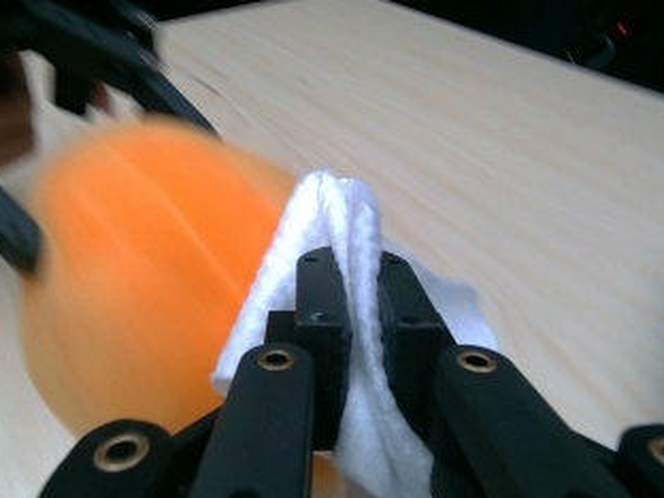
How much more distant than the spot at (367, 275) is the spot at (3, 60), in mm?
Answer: 90
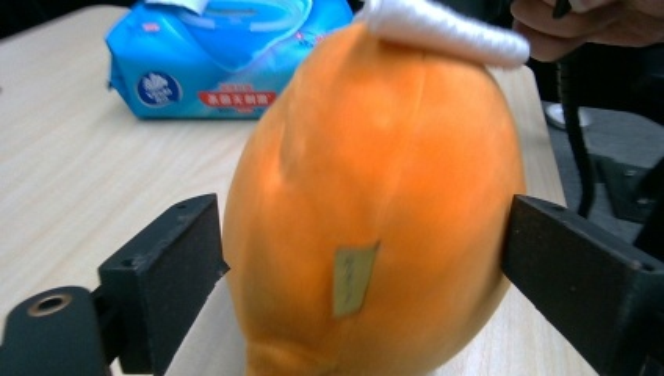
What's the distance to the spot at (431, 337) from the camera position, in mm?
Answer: 85
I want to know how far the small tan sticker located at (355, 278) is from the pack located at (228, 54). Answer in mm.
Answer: 231
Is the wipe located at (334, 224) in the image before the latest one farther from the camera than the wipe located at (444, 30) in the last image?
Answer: Yes
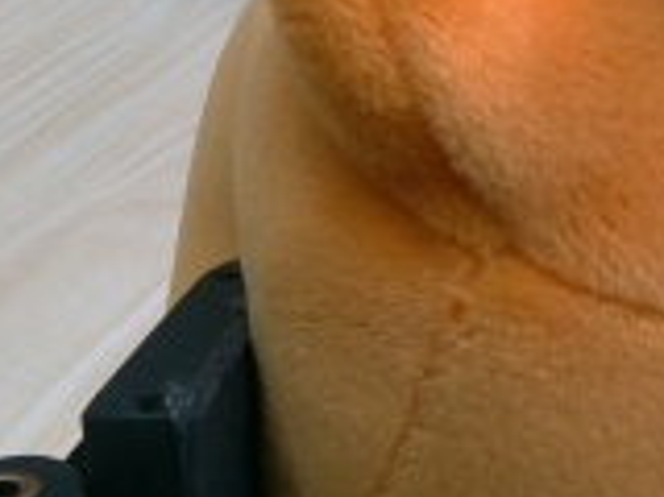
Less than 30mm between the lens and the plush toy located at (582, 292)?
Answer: No
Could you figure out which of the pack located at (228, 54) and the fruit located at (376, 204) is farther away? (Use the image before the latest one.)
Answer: pack
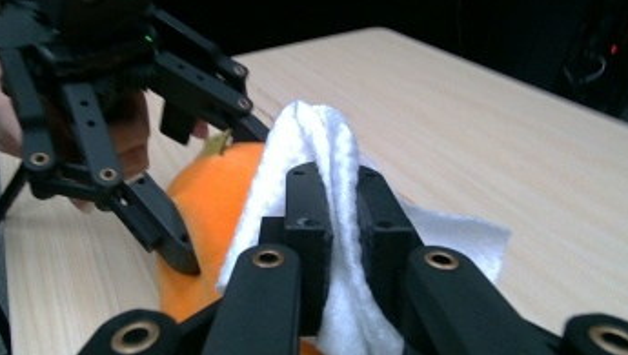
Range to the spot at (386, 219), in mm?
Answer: 81
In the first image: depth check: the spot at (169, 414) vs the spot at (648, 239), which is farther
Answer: spot at (648, 239)
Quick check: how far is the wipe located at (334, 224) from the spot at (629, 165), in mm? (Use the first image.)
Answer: 337
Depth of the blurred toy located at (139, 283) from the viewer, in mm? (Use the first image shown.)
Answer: 108
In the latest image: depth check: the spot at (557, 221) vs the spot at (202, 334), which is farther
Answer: spot at (557, 221)
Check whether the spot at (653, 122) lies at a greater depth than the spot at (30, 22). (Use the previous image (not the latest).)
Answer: No
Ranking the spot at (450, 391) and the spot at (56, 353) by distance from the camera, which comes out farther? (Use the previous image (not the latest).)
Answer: spot at (56, 353)
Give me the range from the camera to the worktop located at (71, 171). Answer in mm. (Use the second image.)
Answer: 246
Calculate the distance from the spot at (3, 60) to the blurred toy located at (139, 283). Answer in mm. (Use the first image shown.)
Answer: 152
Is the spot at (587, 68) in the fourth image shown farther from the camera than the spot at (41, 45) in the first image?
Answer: Yes
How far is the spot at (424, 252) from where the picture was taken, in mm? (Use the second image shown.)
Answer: 74
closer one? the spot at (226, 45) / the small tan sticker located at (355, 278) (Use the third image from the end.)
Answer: small tan sticker located at (355, 278)
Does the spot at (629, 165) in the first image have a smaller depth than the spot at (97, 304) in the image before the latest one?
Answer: No
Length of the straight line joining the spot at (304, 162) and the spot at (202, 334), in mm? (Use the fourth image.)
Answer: 57
